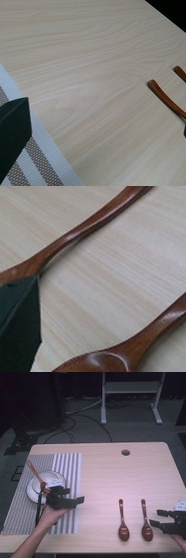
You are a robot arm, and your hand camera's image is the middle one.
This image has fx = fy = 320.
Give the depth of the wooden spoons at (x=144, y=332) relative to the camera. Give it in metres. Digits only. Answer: 0.158
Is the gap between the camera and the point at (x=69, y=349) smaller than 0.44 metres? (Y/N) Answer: Y
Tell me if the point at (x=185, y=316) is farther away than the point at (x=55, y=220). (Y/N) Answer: N
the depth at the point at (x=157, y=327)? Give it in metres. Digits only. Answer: 0.158
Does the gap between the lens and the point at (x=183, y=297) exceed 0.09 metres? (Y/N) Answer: Y
